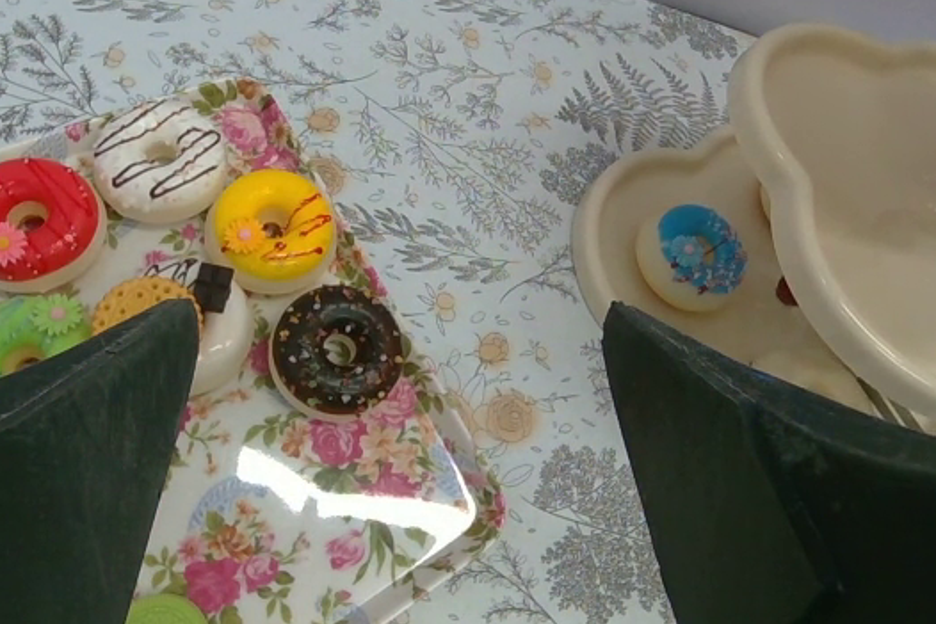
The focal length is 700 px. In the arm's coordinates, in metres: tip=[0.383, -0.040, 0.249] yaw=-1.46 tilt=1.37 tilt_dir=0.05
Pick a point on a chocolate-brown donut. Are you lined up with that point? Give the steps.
Chocolate-brown donut: pixel (328, 390)
Spot straight below the gripper: (279, 476)
Error right in the picture ≈ 0.017 m
Error up in the picture ≈ 0.036 m
Picture right, in the arm's axes = (cos(yaw), sin(yaw)) = (cos(-1.46), sin(-1.46)) = (0.111, -0.994)
Picture up, in the arm's axes = (-sin(yaw), cos(yaw)) = (0.994, 0.111)
Move = error right · picture right + error up · picture up = 0.017 · (0.111, -0.994) + 0.036 · (0.994, 0.111) = (0.038, -0.013) m
Target = tip + move = (0.383, -0.040) + (0.038, -0.013) = (0.421, -0.053) m
Length of the move = √(0.038² + (-0.013)²) = 0.040 m
Lined up (within 0.02 m)? 0.040 ≥ 0.02, so no
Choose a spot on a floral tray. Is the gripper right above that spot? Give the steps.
Floral tray: pixel (301, 527)
Spot straight below the gripper: (279, 476)
Error right in the picture ≈ 0.012 m
Error up in the picture ≈ -0.024 m
Picture right, in the arm's axes = (cos(yaw), sin(yaw)) = (cos(-1.46), sin(-1.46)) = (0.111, -0.994)
Picture up, in the arm's axes = (-sin(yaw), cos(yaw)) = (0.994, 0.111)
Move = error right · picture right + error up · picture up = 0.012 · (0.111, -0.994) + (-0.024) · (0.994, 0.111) = (-0.023, -0.015) m
Target = tip + move = (0.383, -0.040) + (-0.023, -0.015) = (0.360, -0.055) m
Length of the move = √((-0.023)² + (-0.015)²) = 0.027 m
Lined up (within 0.02 m)? 0.027 ≥ 0.02, so no
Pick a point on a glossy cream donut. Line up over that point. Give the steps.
Glossy cream donut: pixel (159, 157)
Spot straight below the gripper: (279, 476)
Error right in the picture ≈ -0.079 m
Error up in the picture ≈ 0.150 m
Picture right, in the arm's axes = (cos(yaw), sin(yaw)) = (cos(-1.46), sin(-1.46)) = (0.111, -0.994)
Picture up, in the arm's axes = (-sin(yaw), cos(yaw)) = (0.994, 0.111)
Move = error right · picture right + error up · picture up = -0.079 · (0.111, -0.994) + 0.150 · (0.994, 0.111) = (0.140, 0.095) m
Target = tip + move = (0.383, -0.040) + (0.140, 0.095) = (0.523, 0.055) m
Length of the move = √(0.140² + 0.095²) = 0.169 m
Lined up before the move (within 0.02 m)? 0.169 ≥ 0.02, so no
